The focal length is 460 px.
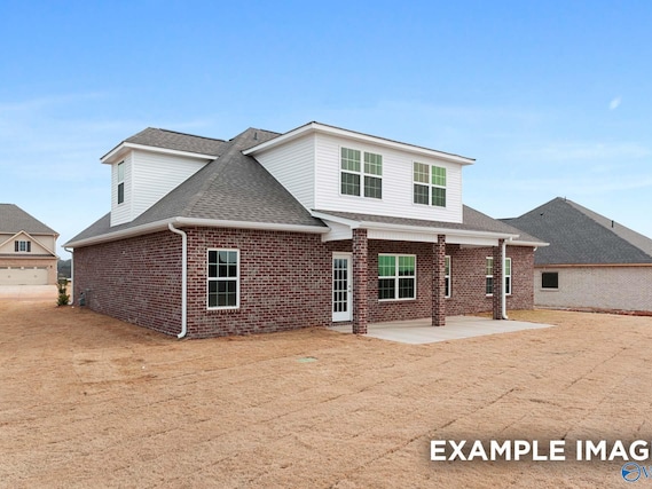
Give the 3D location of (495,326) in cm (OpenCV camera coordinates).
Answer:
(561, 272, 1526)

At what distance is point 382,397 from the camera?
269 inches

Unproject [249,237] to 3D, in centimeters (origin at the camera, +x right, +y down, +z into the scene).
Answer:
(-214, -19, 1291)

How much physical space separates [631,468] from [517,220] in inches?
1129

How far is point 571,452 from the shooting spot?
4.83 metres

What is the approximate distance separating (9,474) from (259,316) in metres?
8.87

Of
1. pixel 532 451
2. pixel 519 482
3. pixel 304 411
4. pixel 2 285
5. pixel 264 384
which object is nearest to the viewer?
pixel 519 482

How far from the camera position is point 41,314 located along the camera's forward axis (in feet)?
62.3

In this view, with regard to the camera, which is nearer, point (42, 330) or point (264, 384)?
point (264, 384)

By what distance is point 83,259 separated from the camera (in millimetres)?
22120

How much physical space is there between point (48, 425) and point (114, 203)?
13.5 m

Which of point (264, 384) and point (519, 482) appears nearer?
point (519, 482)

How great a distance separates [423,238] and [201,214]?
685 cm

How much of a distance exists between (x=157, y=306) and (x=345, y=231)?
19.3ft

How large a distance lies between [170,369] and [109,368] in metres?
1.23

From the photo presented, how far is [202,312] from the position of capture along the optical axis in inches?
480

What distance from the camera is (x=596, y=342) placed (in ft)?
40.1

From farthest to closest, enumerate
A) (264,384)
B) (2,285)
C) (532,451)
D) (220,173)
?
(2,285), (220,173), (264,384), (532,451)

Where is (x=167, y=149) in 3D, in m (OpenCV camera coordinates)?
(-5.65, -3.40, 16.58)

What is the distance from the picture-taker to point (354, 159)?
15197mm

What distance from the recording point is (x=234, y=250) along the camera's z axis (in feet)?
41.7

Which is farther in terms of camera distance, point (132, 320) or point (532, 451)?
point (132, 320)

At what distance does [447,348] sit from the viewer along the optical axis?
11.0 metres
